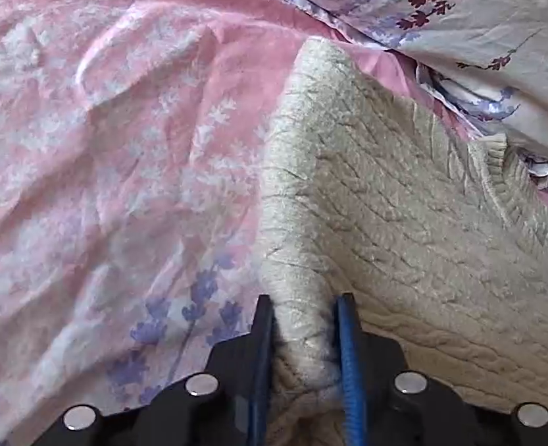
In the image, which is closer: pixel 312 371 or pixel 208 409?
pixel 208 409

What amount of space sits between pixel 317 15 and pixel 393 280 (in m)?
0.154

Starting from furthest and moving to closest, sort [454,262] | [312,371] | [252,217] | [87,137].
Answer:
[454,262]
[252,217]
[87,137]
[312,371]

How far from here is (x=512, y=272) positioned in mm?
186

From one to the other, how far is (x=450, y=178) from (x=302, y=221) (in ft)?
0.395

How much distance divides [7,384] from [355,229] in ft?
0.398

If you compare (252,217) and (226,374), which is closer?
(226,374)

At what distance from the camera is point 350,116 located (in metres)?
0.155

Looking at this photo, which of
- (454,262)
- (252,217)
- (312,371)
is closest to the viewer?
(312,371)

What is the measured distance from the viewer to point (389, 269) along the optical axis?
5.68 inches

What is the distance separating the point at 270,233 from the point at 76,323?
63 millimetres

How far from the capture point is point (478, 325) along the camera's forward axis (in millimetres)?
153

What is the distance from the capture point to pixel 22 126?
4.25 inches

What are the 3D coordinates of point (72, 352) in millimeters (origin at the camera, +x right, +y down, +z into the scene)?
(-54, 35, 95)

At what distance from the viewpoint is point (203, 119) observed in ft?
0.485

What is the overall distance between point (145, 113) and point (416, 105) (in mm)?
144

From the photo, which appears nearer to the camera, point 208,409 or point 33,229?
point 208,409

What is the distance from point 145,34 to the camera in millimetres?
146

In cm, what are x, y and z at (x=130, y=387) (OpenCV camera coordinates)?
(-4.0, 4.5, 10.1)

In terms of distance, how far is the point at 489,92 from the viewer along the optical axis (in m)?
0.219

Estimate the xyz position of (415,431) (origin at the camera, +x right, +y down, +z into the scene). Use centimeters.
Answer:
(2.6, 4.0, 6.7)

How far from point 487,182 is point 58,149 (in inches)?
9.26

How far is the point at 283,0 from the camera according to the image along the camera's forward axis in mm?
199
